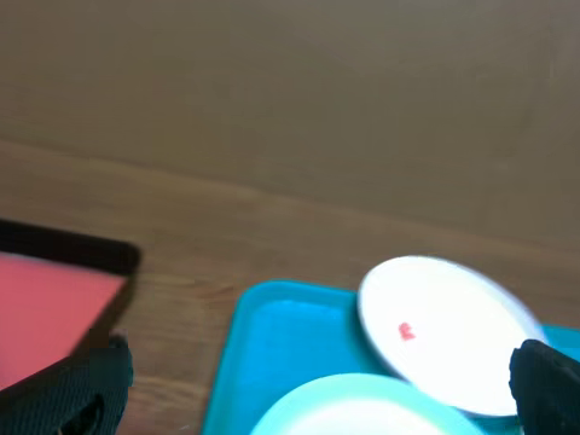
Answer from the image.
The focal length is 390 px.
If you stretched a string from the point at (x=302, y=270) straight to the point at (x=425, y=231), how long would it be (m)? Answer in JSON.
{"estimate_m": 0.253}
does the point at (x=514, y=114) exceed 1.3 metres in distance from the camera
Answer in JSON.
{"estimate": false}
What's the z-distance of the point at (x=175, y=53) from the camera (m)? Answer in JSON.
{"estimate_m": 0.561}
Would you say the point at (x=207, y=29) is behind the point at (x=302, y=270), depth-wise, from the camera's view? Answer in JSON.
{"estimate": true}
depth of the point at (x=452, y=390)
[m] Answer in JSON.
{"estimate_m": 0.315}
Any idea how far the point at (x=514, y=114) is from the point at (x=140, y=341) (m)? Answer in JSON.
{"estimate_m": 0.568}
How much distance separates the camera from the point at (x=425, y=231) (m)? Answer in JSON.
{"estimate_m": 0.603}
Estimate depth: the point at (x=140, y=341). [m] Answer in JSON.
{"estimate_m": 0.323}
